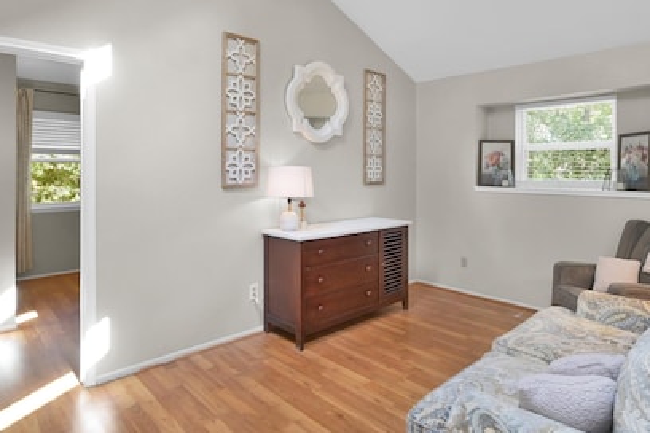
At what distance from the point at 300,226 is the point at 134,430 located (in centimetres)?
173

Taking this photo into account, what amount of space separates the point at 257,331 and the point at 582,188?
3.11 meters

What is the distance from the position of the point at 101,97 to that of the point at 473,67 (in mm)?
3328

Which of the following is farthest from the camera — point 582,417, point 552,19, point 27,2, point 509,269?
point 509,269

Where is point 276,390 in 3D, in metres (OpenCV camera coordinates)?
(-0.28, 1.00, 2.57)

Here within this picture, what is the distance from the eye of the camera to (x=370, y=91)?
13.6 feet

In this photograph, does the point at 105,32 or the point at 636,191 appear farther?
the point at 636,191

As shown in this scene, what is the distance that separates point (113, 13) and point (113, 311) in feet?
6.03

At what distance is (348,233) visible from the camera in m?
3.29

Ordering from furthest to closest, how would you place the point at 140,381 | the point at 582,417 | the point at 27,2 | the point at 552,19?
the point at 552,19 > the point at 140,381 > the point at 27,2 > the point at 582,417

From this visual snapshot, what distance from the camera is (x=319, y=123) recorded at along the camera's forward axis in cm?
370

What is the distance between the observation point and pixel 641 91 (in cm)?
339

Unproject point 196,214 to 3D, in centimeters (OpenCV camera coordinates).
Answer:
(-90, -3, 298)

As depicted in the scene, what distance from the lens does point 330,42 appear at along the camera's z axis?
374 cm

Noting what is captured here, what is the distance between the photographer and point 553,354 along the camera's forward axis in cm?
197

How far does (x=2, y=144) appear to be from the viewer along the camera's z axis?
3311mm

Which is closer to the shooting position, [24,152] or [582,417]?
[582,417]

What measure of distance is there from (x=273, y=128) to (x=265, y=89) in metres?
0.31

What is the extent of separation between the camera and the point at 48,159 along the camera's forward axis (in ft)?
16.5

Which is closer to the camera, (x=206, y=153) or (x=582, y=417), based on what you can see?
(x=582, y=417)

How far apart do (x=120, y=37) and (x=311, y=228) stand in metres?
1.92

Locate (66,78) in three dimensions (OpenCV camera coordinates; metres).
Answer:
(-3.05, -1.63, 4.79)

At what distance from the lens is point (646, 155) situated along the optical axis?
3.35 metres
